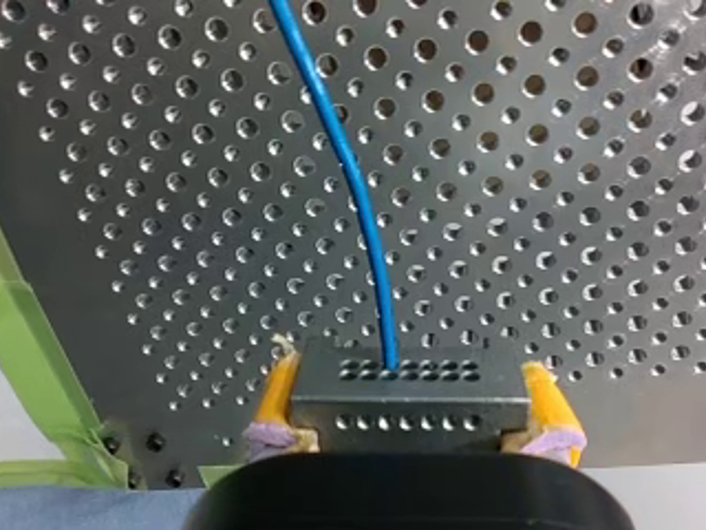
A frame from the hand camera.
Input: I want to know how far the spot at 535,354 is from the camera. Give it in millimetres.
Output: 329 mm
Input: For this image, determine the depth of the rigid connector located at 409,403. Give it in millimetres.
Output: 115 mm
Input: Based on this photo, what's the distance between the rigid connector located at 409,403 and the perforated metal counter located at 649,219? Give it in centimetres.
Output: 21.0 cm
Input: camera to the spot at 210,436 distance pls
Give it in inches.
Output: 15.5 in
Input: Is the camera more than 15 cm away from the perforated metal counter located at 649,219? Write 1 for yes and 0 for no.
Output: 1
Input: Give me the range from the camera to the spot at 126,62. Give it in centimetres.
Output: 28.3 cm
